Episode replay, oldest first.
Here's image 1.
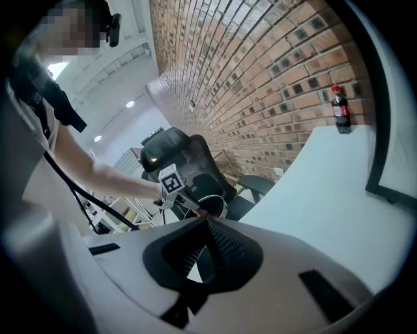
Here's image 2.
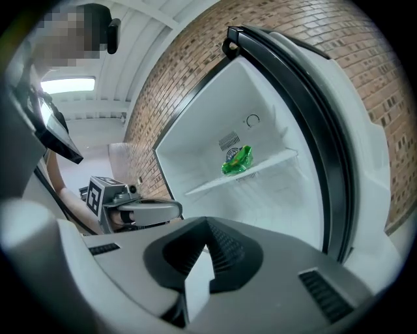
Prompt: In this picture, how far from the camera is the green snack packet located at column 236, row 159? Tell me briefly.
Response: Close to 0.23m.

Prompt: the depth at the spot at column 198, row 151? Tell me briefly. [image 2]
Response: 0.46m.

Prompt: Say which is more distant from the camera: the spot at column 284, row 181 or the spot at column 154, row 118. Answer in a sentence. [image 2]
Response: That's the spot at column 154, row 118.

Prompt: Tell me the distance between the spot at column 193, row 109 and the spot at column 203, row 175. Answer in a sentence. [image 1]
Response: That's roughly 1.15m.

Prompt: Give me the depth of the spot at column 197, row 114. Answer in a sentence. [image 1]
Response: That's 1.32m.

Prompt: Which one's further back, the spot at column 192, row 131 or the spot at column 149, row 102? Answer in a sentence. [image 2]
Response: The spot at column 149, row 102 sits farther back.

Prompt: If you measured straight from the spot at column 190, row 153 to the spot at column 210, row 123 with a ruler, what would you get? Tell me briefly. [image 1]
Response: Roughly 0.77m.

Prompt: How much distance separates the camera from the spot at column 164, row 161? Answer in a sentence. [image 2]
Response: The camera is 0.35m from the spot at column 164, row 161.

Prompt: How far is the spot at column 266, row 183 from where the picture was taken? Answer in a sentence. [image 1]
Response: Its depth is about 0.42m.

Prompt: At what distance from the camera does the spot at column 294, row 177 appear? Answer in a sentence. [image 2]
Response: I'd estimate 0.26m.

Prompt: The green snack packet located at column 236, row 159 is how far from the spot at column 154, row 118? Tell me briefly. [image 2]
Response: Estimated: 1.03m.

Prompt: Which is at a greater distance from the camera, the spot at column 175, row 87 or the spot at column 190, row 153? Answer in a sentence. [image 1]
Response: The spot at column 175, row 87 is deeper.

